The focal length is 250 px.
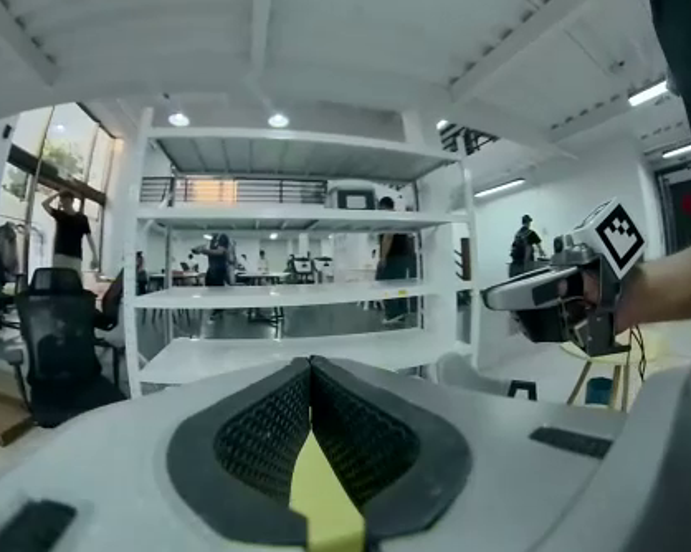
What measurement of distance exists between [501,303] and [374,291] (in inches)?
42.41

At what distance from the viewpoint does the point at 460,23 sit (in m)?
1.26

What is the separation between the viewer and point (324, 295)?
124.3 centimetres

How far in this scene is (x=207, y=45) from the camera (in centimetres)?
122.0

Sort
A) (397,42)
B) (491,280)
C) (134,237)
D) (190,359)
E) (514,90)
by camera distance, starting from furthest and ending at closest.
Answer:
(491,280) > (514,90) > (397,42) > (190,359) > (134,237)

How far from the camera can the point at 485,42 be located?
4.687 ft

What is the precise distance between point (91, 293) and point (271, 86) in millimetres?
2041

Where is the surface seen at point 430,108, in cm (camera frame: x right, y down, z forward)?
(86.3, -154.1, 203.4)

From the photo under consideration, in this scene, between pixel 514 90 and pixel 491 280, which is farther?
pixel 491 280

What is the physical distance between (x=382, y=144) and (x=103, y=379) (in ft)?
7.44

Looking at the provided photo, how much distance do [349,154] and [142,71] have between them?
1883 mm

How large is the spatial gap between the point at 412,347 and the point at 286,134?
1516mm

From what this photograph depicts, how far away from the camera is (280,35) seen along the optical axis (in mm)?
1296

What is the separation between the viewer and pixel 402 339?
1857 millimetres

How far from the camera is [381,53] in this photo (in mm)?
1604

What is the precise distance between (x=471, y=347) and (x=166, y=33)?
308.9 cm

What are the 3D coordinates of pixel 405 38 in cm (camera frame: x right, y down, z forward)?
(55.8, -180.5, 144.4)

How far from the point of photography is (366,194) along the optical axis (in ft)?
4.81

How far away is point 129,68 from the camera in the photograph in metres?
1.13

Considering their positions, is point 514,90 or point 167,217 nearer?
point 167,217

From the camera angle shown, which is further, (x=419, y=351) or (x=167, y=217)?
(x=419, y=351)

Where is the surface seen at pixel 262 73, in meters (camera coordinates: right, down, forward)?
(-0.606, -1.573, 1.487)

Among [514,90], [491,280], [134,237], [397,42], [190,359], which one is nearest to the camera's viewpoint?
[134,237]
